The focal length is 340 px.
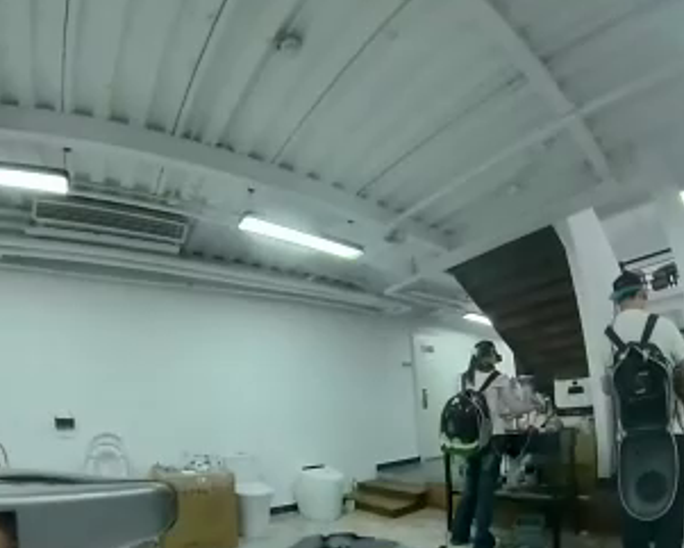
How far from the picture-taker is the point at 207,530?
200.7 centimetres

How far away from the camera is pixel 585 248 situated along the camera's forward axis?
3100 mm

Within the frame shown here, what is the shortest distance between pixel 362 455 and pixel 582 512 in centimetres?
270.6

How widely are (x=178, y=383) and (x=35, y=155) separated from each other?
7.807 ft

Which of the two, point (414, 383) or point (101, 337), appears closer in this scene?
point (101, 337)

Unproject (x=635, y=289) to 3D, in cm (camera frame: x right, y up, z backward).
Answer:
(162.8, 0.8, -164.8)

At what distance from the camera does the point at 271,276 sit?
3.726 meters

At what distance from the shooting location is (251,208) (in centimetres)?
314.0

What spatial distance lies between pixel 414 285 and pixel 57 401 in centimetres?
429.0

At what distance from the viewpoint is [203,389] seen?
3.257 m

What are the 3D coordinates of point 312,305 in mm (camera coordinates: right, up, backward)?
(-381, -403, -4482)

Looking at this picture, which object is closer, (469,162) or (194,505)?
(194,505)

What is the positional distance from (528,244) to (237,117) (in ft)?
10.288

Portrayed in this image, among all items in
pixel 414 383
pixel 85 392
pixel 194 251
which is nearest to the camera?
pixel 85 392

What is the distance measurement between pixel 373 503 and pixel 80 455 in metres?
2.993

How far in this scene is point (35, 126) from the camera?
67.30 inches

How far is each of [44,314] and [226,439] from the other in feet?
7.334

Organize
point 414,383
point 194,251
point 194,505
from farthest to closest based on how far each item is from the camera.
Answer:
1. point 414,383
2. point 194,251
3. point 194,505

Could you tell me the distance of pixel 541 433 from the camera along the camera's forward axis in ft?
6.865

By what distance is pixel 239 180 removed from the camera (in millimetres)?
2496

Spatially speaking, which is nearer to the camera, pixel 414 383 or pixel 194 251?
pixel 194 251

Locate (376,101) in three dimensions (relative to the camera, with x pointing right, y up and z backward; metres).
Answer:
(0.218, 1.104, -2.211)

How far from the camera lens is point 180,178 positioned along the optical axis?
8.708 ft
